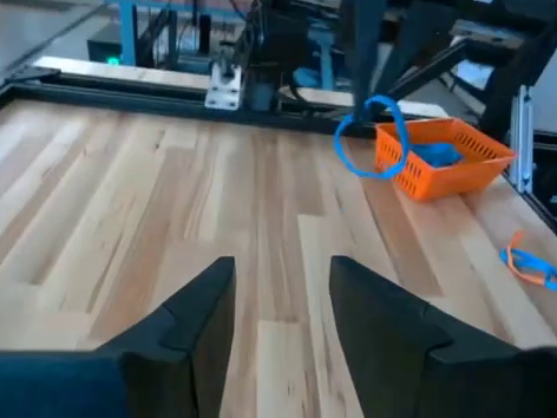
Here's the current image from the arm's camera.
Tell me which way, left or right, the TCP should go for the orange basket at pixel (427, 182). Right
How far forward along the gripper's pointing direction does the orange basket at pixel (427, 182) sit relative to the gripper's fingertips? 33.3 centimeters
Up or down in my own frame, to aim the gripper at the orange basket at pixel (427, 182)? Down
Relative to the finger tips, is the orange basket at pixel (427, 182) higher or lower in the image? Higher
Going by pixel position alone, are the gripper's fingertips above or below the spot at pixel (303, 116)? Below
